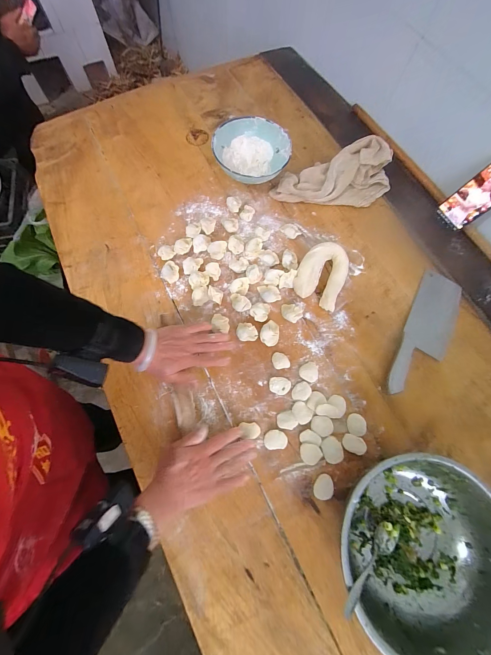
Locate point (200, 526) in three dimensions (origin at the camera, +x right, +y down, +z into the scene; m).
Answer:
(-0.073, 0.316, 0.472)

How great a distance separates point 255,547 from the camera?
0.47 metres

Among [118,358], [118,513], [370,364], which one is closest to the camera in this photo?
[118,513]

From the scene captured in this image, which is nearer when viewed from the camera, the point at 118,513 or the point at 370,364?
the point at 118,513

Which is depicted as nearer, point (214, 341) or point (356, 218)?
point (214, 341)

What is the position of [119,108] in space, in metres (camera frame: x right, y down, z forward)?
(-0.336, -0.591, 0.657)

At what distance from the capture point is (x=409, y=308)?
56.0 centimetres

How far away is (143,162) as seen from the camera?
0.63m

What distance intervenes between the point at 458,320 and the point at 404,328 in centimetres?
13.2

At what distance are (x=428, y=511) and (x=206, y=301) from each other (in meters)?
0.53

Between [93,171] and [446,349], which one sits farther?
[93,171]

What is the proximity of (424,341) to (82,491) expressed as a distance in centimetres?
71.7

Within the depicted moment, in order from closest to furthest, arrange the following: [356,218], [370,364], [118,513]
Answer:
[118,513] → [370,364] → [356,218]

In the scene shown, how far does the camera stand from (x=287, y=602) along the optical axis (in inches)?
17.89

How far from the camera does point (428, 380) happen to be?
530 millimetres

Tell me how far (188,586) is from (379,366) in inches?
18.92

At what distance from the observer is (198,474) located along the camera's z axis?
442 mm

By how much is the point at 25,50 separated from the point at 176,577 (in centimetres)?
174.5

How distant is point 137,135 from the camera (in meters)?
0.64

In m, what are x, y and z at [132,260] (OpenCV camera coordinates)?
(-0.248, -0.156, 0.576)

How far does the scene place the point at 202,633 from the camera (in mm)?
446

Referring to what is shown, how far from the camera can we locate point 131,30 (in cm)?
144.4

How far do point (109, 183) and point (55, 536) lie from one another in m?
0.68
